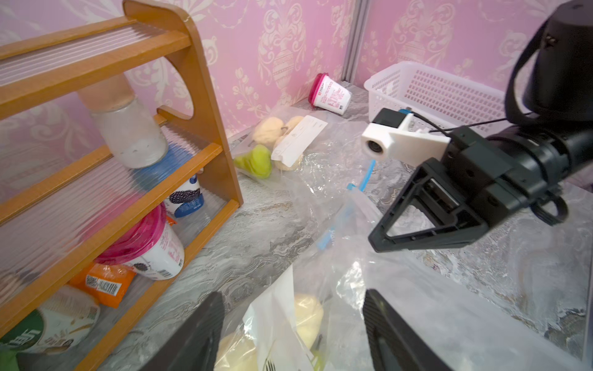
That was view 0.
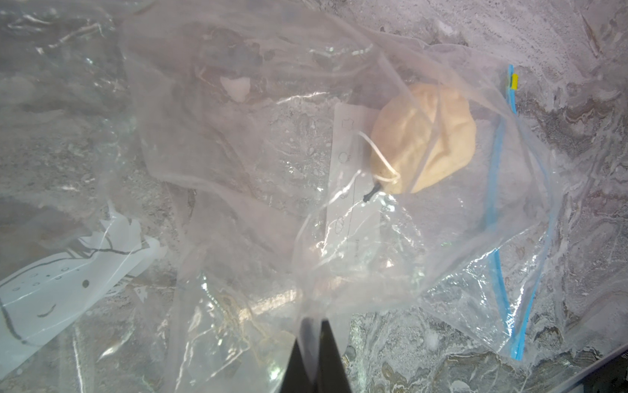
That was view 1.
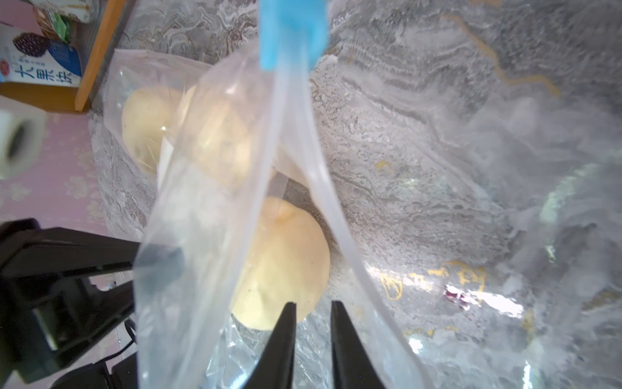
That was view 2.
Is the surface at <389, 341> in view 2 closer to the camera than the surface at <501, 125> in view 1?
yes
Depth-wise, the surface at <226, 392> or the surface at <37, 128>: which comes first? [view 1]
surface at <37, 128>
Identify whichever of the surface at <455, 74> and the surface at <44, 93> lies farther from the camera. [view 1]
surface at <455, 74>
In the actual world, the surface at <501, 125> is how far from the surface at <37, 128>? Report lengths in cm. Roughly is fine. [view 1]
38
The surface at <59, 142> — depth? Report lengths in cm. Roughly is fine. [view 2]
50
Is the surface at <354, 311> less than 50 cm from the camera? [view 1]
yes
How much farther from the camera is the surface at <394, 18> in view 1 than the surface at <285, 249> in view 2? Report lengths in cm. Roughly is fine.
8
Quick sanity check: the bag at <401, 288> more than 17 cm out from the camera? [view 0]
yes
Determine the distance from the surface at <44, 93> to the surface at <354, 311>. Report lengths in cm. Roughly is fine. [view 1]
27
